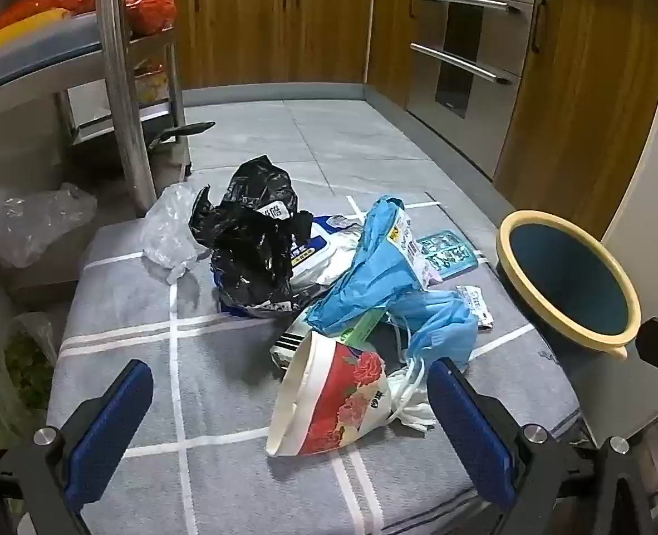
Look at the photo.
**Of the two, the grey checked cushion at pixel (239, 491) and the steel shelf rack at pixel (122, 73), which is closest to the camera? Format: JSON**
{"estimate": "grey checked cushion"}

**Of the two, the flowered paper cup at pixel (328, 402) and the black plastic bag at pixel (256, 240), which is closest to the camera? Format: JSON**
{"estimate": "flowered paper cup"}

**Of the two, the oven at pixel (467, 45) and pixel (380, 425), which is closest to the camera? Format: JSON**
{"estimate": "pixel (380, 425)"}

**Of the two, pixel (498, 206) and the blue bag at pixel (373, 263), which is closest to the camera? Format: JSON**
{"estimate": "blue bag at pixel (373, 263)"}

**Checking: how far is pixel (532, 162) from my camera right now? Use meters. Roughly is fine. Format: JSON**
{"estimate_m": 0.71}

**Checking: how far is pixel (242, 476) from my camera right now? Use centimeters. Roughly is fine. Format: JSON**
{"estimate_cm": 21}

